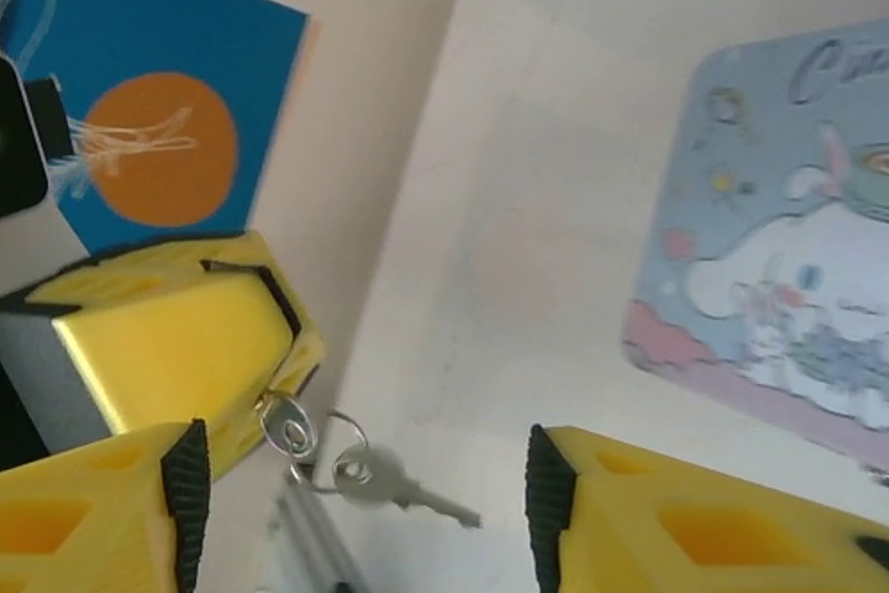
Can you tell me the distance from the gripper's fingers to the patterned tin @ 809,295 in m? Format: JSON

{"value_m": 0.179}

